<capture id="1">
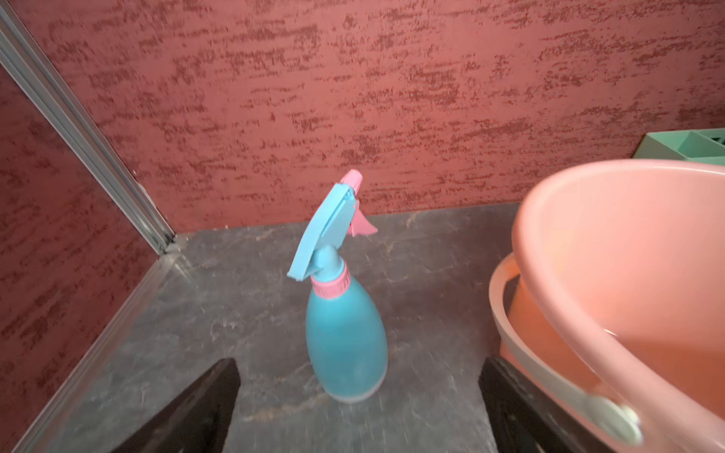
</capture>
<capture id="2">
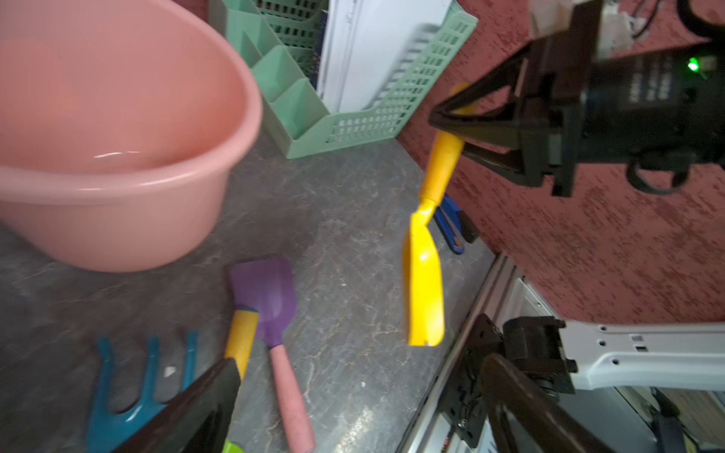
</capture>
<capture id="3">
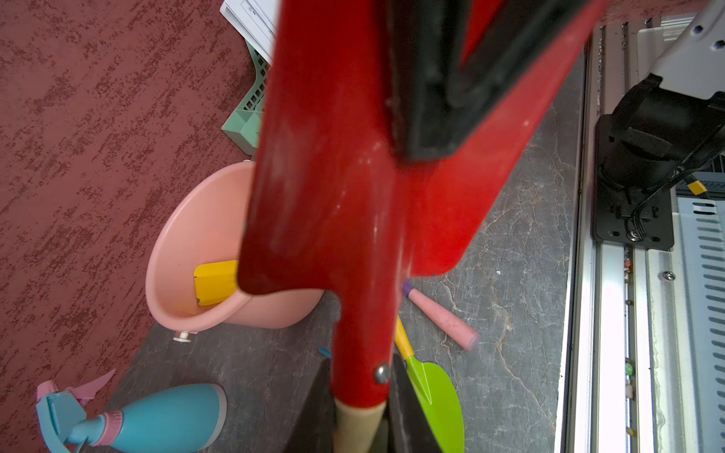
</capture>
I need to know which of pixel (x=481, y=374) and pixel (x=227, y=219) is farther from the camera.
pixel (x=227, y=219)

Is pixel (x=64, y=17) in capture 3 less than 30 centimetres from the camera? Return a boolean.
False

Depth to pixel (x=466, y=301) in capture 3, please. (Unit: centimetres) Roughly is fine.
35

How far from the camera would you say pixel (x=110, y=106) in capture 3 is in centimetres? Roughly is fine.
46

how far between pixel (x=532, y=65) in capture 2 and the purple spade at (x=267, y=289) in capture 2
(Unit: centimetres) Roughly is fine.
32

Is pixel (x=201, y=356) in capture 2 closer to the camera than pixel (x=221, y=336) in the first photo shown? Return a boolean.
True

